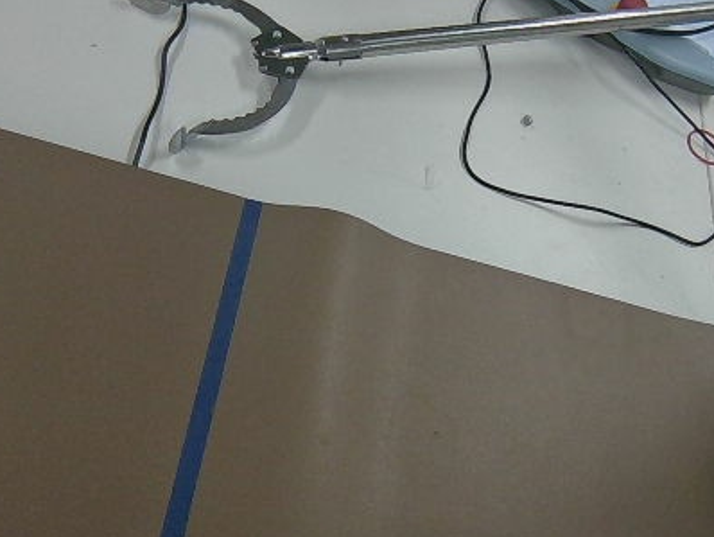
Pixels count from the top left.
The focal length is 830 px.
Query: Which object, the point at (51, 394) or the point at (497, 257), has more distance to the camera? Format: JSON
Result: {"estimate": "point at (497, 257)"}
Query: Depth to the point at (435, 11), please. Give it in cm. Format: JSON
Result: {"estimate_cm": 76.9}
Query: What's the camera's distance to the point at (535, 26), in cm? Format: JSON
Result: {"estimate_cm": 71.6}
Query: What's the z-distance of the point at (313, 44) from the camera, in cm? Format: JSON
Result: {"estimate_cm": 66.9}
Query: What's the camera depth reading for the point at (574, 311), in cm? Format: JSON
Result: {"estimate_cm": 50.5}
